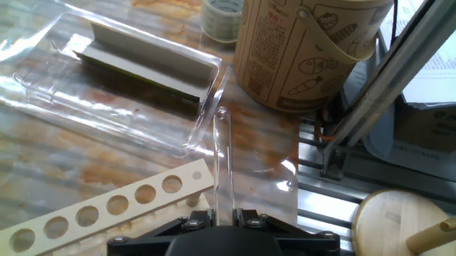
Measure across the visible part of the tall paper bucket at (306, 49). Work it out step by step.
True span ≈ 20.6 cm
Edge pixels: (234, 56), (369, 56)
Apparent span = 369 − 234 = 135 px
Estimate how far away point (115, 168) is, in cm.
43.7
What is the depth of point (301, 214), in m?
0.45
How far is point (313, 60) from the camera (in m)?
0.43
